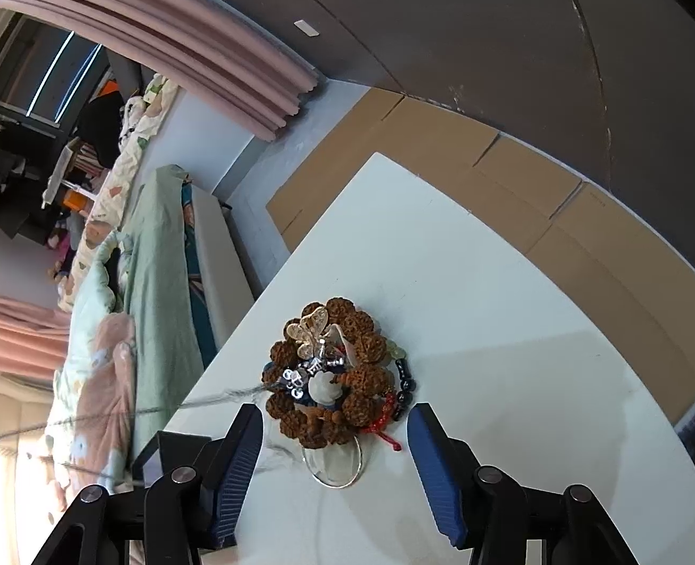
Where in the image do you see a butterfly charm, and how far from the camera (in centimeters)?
[307, 328], 19.8 centimeters

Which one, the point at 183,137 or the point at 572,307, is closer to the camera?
the point at 572,307

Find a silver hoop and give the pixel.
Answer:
(334, 465)

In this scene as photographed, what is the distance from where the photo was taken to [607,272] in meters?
0.456

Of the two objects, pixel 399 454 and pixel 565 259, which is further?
pixel 565 259

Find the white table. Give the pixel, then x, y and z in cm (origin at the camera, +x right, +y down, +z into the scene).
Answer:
(512, 387), at (7.8, 4.7, 13.4)

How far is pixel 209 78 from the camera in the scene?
1.105 metres

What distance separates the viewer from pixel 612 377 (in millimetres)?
103

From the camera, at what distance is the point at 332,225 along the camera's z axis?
0.261 metres

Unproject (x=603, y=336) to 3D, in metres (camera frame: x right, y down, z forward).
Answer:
(0.114, 0.019, 0.112)

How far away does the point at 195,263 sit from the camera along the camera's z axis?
0.897 metres

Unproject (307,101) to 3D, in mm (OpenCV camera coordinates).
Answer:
(-187, -935, 1490)

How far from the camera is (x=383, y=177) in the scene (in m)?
0.242

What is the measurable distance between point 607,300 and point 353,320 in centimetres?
52.0

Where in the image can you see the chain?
(219,398)

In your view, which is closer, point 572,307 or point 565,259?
point 572,307

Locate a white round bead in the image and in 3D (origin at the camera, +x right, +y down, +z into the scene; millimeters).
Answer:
(323, 387), at (-13, 57, 172)

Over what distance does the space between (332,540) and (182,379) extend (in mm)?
434

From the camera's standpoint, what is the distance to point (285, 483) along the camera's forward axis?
202 mm

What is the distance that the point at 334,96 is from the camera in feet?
4.324

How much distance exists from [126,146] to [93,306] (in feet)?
3.247

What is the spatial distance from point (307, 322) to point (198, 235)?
0.962 meters
